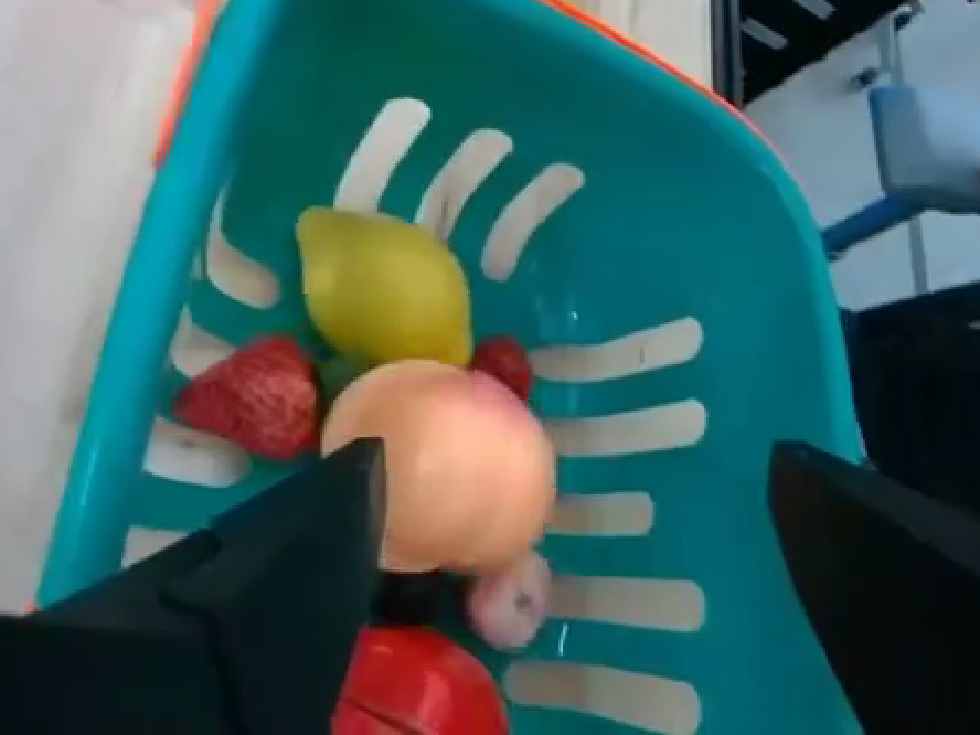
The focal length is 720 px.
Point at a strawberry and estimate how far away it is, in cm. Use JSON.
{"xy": [254, 393], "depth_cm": 18.2}
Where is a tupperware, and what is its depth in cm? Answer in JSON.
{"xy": [731, 270], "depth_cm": 21.5}
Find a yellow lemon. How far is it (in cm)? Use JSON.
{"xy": [382, 283], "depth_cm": 19.1}
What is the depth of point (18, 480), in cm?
17.5
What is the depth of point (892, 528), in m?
0.077
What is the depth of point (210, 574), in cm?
6.4
